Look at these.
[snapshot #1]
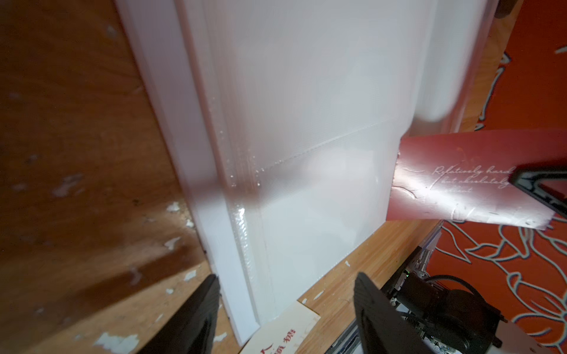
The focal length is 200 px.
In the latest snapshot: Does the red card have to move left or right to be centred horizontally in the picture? left
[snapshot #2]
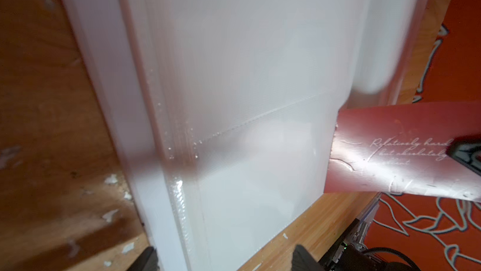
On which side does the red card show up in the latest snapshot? right
